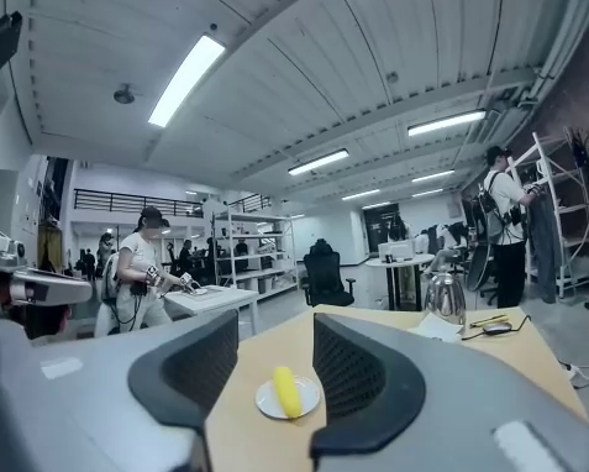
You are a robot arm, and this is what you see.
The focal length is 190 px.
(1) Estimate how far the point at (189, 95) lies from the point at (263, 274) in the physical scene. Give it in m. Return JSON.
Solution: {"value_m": 3.2}
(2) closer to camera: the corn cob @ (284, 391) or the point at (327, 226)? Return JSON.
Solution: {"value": "corn cob @ (284, 391)"}
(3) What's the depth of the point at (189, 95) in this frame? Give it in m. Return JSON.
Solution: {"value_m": 1.4}
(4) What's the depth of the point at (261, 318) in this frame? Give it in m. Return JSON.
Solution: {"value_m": 3.0}
